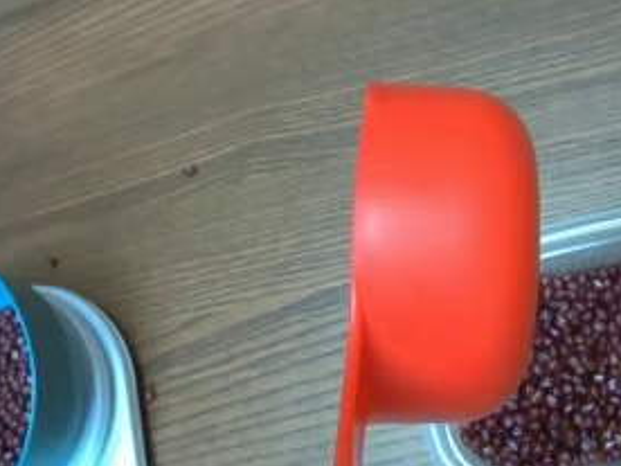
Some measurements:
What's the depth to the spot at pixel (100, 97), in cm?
52.1 centimetres

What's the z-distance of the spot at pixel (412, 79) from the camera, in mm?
438 millimetres

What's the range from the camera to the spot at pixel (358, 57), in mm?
455 millimetres

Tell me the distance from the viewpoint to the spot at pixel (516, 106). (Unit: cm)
41.1 centimetres

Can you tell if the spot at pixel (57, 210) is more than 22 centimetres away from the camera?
Yep

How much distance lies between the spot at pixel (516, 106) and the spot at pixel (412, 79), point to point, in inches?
2.5 inches

